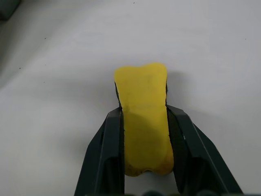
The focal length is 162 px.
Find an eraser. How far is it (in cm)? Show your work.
Pixel: (143, 118)
Edges: (139, 66), (148, 170)
Size in pixels = sqrt((148 - 139)^2 + (170 - 66)^2) = 104 px
Real size ≈ 6.2 cm
Distance = focal length * real size / size in pixels = 162 * 6.2 / 104 = 9.7 cm
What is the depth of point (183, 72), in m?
0.134
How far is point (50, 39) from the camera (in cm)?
16.3
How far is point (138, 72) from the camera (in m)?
0.104
